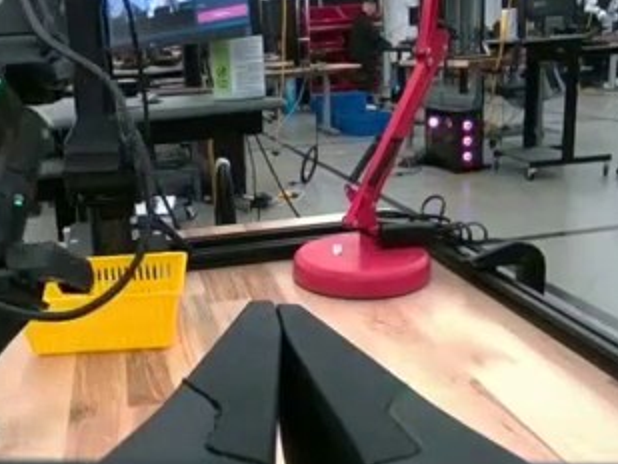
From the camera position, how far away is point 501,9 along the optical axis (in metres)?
4.900

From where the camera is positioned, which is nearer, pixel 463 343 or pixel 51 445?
pixel 51 445

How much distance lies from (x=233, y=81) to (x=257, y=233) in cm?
51.8

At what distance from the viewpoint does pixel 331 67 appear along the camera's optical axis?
203.99 inches

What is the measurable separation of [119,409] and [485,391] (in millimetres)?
272

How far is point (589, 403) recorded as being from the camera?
1.588 ft

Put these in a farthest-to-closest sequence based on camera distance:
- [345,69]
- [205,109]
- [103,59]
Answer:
1. [345,69]
2. [205,109]
3. [103,59]

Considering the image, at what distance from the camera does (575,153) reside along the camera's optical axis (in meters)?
5.032

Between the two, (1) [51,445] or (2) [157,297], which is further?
(2) [157,297]

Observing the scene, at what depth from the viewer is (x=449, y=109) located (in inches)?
204.36

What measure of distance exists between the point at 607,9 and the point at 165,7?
4758 mm

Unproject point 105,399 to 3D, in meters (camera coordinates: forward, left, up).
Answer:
(0.484, 0.158, -0.129)

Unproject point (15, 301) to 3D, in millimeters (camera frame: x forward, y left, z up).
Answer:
(412, 198, -47)

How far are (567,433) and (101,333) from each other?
35.8cm

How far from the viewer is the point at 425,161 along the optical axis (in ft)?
17.684

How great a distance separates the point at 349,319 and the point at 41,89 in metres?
0.344

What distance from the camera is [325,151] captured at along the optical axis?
16.845ft

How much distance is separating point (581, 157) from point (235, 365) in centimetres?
530.1

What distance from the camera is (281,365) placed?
85 millimetres

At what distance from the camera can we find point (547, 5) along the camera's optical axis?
4.703m

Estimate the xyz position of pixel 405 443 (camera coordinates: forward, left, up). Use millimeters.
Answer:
(63, -9, -20)

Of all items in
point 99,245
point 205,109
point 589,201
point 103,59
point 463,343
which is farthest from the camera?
point 589,201

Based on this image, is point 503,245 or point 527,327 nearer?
point 527,327
